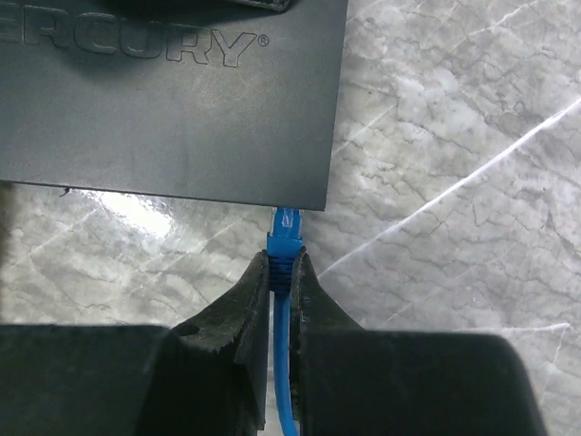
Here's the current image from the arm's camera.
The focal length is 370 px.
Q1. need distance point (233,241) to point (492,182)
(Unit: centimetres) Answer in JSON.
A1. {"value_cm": 11.1}

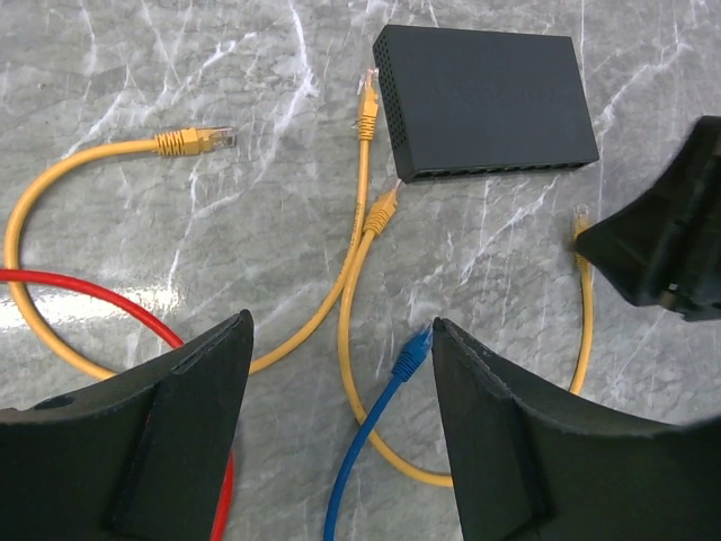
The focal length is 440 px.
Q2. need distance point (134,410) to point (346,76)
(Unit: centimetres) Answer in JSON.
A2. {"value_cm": 27.3}

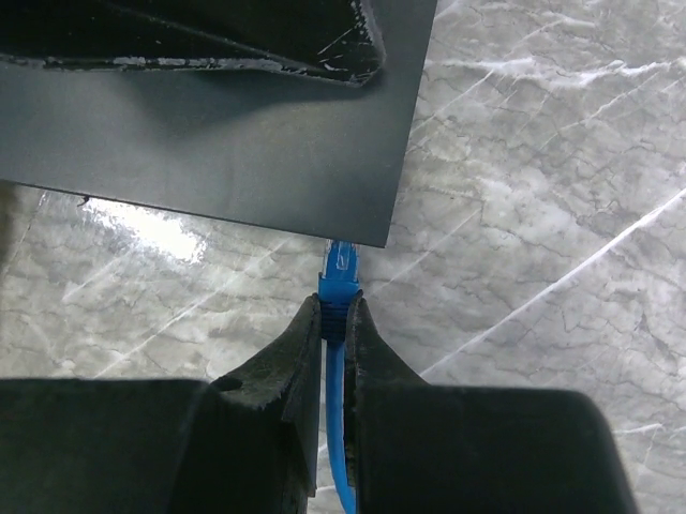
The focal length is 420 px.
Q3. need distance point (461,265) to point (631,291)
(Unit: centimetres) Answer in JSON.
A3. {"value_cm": 7.1}

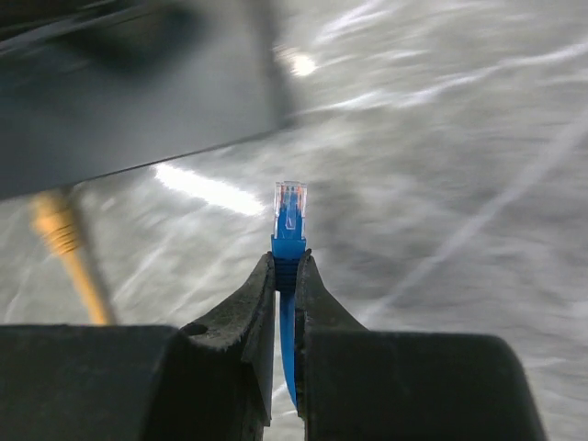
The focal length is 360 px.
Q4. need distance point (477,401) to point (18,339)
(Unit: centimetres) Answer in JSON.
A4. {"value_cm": 4.1}

